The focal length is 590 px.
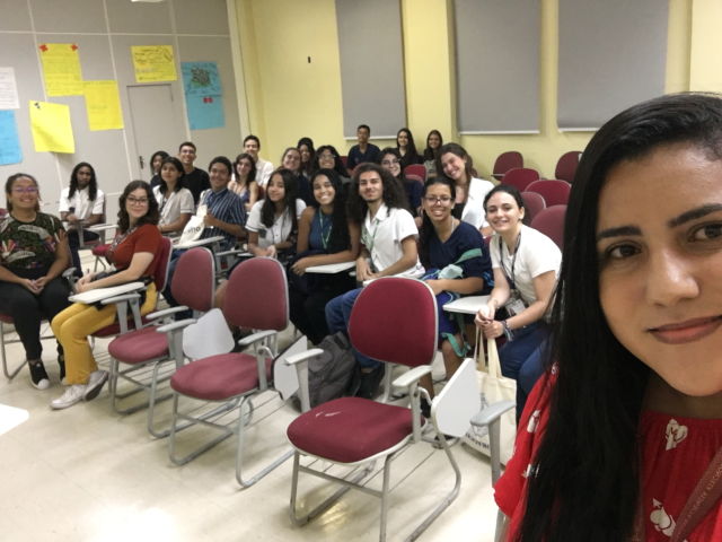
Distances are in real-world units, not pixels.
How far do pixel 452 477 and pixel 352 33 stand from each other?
7.42 metres

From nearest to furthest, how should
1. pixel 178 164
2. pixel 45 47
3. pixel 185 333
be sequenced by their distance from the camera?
pixel 185 333, pixel 178 164, pixel 45 47

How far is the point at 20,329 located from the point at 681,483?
409 cm

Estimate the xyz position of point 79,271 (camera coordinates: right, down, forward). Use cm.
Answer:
(-263, 1, 551)

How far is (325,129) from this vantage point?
9602 millimetres

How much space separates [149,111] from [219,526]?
25.8 feet

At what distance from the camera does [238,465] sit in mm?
2627

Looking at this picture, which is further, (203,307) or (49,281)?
(49,281)

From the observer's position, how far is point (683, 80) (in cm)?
560

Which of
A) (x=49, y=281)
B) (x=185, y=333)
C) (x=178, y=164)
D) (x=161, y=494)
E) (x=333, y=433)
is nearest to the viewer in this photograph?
(x=333, y=433)

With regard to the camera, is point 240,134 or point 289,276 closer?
point 289,276

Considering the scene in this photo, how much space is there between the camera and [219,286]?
4.42 m

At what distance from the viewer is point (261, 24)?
998 cm

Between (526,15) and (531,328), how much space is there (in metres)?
5.11

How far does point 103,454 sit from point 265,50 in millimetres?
8452

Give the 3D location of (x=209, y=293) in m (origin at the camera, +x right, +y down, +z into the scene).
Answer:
(-0.87, 0.13, 3.36)

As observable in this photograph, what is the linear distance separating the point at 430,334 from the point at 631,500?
1.71m

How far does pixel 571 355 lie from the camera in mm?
750

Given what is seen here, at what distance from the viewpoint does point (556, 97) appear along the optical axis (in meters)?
6.61

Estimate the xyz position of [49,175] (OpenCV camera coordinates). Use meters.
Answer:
(-4.20, -1.28, 7.93)

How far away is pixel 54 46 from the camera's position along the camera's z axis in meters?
7.88

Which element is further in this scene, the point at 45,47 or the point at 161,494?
the point at 45,47

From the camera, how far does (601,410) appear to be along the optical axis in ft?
2.37
